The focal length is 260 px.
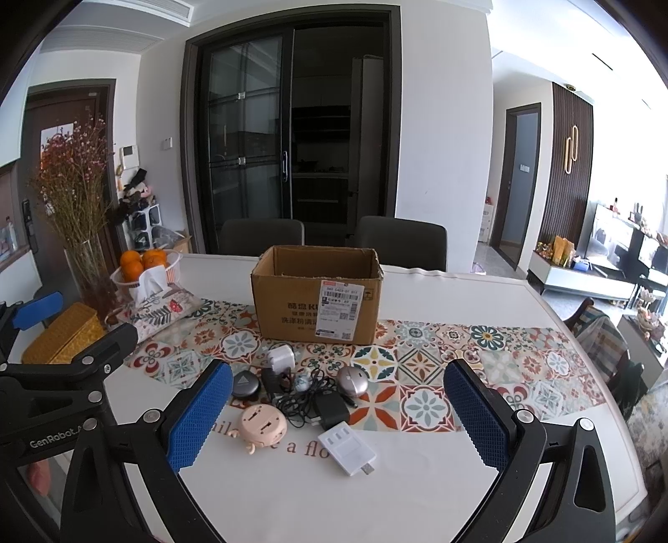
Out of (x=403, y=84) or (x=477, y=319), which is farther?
(x=403, y=84)

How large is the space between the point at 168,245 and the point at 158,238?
0.141 meters

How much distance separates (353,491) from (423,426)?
151 mm

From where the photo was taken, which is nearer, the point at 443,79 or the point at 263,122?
the point at 443,79

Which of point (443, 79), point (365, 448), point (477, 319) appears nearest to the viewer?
point (365, 448)

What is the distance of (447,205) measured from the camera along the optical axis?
148.7cm

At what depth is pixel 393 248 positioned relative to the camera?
0.993 m

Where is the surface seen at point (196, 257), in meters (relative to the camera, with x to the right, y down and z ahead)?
(-0.557, -0.117, 0.900)

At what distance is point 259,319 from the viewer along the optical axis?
1.625 feet

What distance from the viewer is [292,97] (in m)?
1.374

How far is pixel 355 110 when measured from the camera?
4.785 ft

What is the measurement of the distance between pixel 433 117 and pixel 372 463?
5.420 ft

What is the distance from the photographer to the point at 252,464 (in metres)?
0.285

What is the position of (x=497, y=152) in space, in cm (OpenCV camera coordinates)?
(231.0, -195.4, 280.7)

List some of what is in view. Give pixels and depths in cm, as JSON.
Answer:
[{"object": "patterned tile-print runner", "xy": [480, 355], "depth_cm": 47.7}, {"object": "white shipping label", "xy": [340, 310], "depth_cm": 47.1}, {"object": "flat white rectangular USB adapter", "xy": [347, 450], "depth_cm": 30.1}, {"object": "white bench", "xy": [418, 493], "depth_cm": 24.9}, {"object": "rounded silver-grey case", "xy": [352, 380], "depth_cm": 39.9}, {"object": "white cube-shaped wall charger", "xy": [281, 359], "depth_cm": 42.3}]

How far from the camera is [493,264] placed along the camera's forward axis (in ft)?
9.164

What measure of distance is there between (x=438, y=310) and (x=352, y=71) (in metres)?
1.747

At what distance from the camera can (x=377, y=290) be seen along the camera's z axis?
1.458 feet
